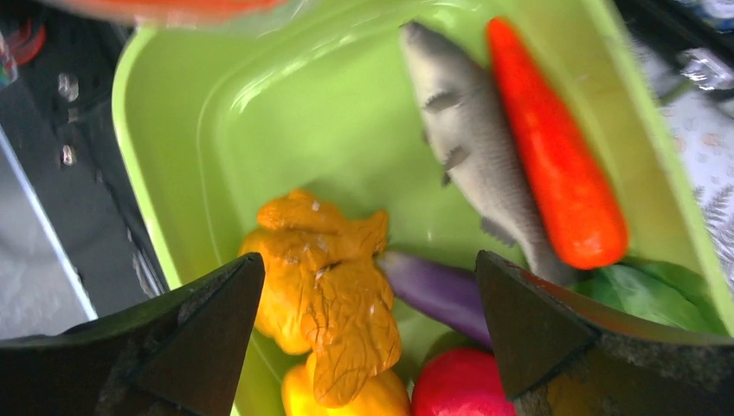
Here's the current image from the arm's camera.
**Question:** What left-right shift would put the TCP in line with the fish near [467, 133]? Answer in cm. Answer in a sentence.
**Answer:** To line the gripper up with the fish near [467, 133], it needs to move 6.3 cm to the right.

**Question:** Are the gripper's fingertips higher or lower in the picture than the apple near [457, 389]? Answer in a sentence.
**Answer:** The gripper's fingertips are higher in the picture.

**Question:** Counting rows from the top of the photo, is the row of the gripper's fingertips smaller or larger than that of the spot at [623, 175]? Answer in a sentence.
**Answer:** The row number is larger for the gripper's fingertips.

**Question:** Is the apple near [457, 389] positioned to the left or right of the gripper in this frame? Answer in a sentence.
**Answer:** With the gripper as reference, the apple near [457, 389] sits to the right.

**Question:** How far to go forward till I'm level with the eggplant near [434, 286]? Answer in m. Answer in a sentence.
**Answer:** Projected onto the approach axis, the distance from the fingertips to the eggplant near [434, 286] comes to 0.040 m.

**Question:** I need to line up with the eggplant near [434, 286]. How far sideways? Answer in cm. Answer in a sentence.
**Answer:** For the fingers to line up with the eggplant near [434, 286], the hand should shift 4.3 cm to the right.

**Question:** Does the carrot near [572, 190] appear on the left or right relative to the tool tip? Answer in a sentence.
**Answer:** Relative to the gripper, the carrot near [572, 190] is on the right.

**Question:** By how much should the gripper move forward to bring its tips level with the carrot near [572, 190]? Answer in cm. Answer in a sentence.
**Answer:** Along where the gripper points, the separation between its tips and the carrot near [572, 190] is 7.3 cm.

